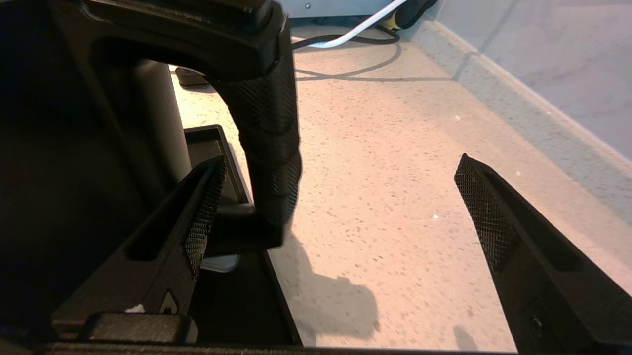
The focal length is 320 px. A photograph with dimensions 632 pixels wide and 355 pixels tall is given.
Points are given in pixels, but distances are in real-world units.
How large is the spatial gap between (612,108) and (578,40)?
83 mm

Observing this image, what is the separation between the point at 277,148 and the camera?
0.340 ft

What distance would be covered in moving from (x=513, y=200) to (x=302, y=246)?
0.17 meters

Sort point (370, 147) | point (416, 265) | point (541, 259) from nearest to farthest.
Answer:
1. point (541, 259)
2. point (416, 265)
3. point (370, 147)

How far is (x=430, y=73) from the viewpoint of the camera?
466mm

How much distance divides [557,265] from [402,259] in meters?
0.18

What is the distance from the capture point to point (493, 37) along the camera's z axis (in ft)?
1.38

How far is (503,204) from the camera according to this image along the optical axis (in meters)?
0.09

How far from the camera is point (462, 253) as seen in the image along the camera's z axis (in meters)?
0.27

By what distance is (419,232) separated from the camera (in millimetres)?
276

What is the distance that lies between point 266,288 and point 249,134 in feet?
0.44

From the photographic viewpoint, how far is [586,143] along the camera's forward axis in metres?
0.36

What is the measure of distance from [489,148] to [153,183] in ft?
1.22

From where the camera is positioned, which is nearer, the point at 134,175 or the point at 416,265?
the point at 134,175

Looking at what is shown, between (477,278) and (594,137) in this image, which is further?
(594,137)

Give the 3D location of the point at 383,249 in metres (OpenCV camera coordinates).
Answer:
(0.054, 0.056, 0.257)

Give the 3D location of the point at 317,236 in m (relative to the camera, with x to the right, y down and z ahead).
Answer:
(0.000, 0.045, 0.253)

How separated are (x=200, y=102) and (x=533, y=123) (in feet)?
1.30

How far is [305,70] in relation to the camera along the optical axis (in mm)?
404

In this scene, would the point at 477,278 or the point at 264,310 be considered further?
the point at 477,278

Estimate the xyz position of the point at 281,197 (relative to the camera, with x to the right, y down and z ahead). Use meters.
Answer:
(-0.014, 0.007, 0.125)

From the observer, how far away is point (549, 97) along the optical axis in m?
0.39

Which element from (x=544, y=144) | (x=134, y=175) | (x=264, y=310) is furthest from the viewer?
(x=544, y=144)
